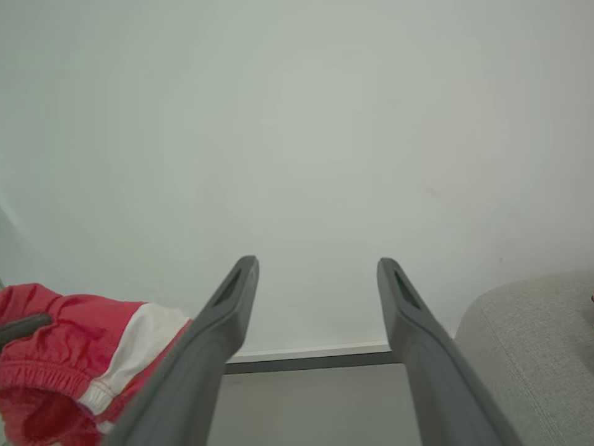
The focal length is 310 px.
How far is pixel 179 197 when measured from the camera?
71.6 centimetres

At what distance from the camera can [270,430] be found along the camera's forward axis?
0.652m

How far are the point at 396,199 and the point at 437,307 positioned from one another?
0.908 feet

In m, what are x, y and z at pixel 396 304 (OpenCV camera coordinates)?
(0.028, 0.023, 0.082)

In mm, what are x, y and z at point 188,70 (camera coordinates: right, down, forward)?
(-212, -296, 629)

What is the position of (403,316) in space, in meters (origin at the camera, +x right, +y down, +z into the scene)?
(0.029, 0.025, 0.078)

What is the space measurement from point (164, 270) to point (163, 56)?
47.8cm

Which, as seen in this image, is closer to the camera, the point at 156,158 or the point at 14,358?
the point at 14,358

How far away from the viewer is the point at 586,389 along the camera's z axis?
222 millimetres

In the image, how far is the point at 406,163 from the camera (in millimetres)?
589

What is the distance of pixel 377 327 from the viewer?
713 millimetres

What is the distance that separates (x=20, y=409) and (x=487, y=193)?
27.40 inches

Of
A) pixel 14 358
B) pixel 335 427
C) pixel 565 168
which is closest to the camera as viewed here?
pixel 14 358

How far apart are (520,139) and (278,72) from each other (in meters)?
0.467

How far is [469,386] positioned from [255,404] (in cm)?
81.5

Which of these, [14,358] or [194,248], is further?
[194,248]

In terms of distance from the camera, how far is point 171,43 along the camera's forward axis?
2.036 ft

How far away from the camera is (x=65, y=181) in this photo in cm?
76.9

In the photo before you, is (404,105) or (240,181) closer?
(404,105)

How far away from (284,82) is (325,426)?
71.9 centimetres

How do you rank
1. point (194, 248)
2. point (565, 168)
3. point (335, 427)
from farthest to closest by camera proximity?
1. point (194, 248)
2. point (335, 427)
3. point (565, 168)

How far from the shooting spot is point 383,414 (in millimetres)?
614

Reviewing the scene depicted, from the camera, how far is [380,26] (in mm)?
534
